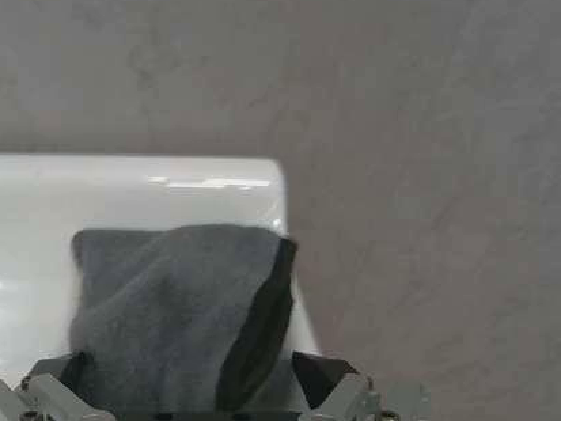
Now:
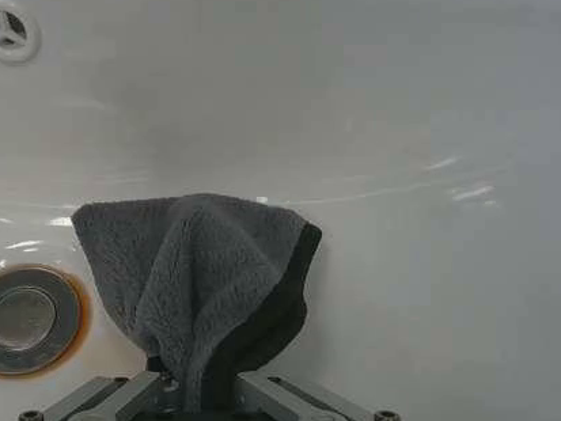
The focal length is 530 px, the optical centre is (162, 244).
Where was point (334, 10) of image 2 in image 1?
out of view
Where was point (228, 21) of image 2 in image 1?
out of view
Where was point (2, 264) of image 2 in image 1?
out of view
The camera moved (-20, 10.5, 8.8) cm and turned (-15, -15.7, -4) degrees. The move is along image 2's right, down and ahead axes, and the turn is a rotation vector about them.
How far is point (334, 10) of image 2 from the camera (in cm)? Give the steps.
Same point in image 1: out of view, so can't triangulate
Depth ≈ 19.2 cm
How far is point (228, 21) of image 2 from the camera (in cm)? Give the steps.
Same point in image 1: out of view, so can't triangulate
Depth ≈ 20.1 cm
